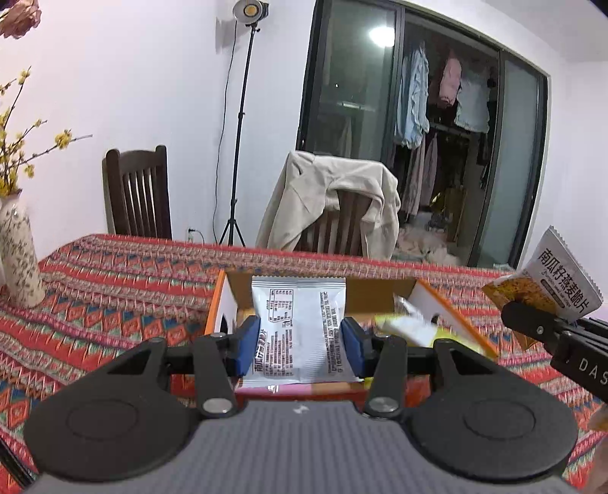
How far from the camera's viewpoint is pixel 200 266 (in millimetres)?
557

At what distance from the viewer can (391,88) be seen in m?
1.746

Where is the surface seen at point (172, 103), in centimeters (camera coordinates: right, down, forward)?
(-56.7, -65.6, 102.7)

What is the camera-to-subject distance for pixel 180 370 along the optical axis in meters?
0.091

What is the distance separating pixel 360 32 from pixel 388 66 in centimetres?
34.5

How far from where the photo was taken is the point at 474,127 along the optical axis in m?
2.439

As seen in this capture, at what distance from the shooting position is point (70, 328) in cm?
30.0

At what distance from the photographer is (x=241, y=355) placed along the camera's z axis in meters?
0.103

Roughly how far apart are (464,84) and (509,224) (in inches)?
59.81

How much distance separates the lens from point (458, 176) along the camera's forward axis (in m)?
3.457

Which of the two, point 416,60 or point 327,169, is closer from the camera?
point 327,169

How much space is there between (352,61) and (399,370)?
2202 mm

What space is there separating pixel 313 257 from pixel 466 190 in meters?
3.684

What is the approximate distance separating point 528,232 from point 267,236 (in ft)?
8.303

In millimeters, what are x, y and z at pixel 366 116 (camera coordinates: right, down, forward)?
(475, -1010, 1891)

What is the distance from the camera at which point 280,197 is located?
47.12 inches

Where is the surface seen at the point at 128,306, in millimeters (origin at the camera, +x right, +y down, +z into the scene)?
(-275, 85, 386)

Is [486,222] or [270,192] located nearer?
[270,192]

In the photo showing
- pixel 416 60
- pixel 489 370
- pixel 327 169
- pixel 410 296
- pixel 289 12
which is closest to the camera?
pixel 489 370

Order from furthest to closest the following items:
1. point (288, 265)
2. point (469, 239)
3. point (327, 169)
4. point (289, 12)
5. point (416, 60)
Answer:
point (469, 239), point (416, 60), point (289, 12), point (327, 169), point (288, 265)

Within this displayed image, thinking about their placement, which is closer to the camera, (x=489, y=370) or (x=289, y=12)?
(x=489, y=370)

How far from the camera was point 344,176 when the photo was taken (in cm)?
115.7

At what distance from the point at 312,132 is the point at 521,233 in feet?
7.148
